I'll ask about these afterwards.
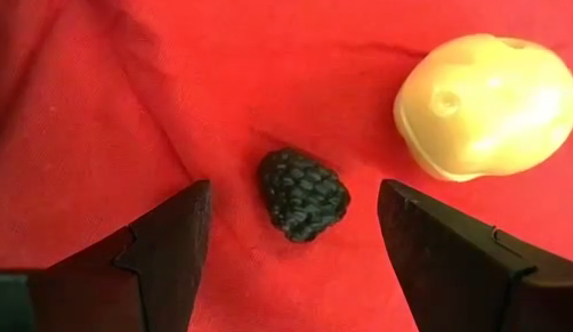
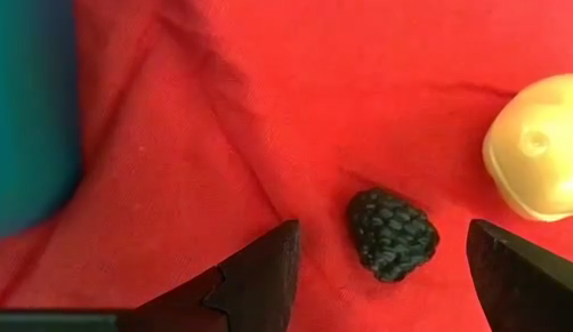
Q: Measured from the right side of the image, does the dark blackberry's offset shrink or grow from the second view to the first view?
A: grow
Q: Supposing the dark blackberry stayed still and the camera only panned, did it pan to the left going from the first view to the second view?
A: yes
